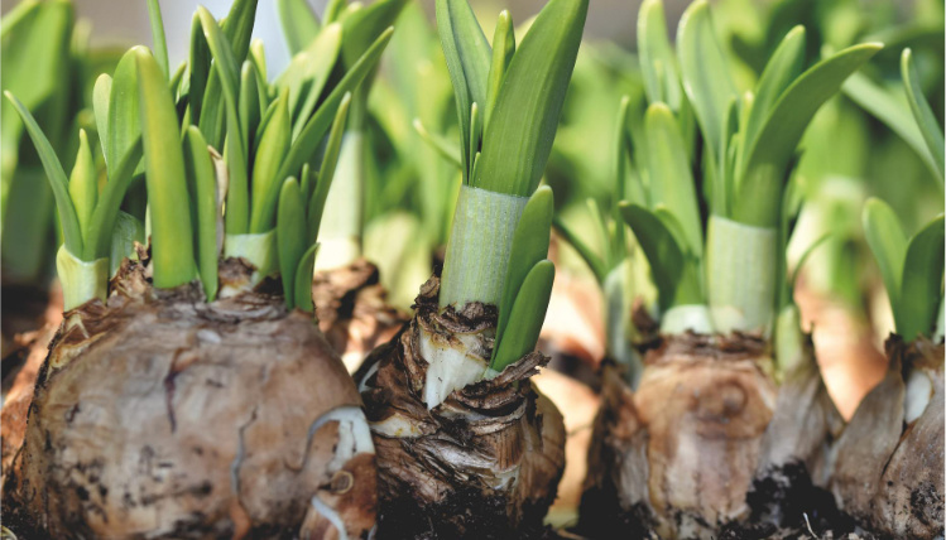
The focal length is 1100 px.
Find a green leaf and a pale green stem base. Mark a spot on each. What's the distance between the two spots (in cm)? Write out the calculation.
Green leaf: at (164, 178), depth ≈ 19.2 cm
Pale green stem base: at (344, 207), depth ≈ 26.3 cm
Gap across the image ≈ 2.3 cm
Depth gap = 26.3 − 19.2 = 7.1 cm
Distance = √(gap across the image² + depth gap²) = √(2.3² + 7.1²) = 7.5 cm
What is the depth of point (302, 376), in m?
0.193
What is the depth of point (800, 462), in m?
0.228
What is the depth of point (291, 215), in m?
0.199
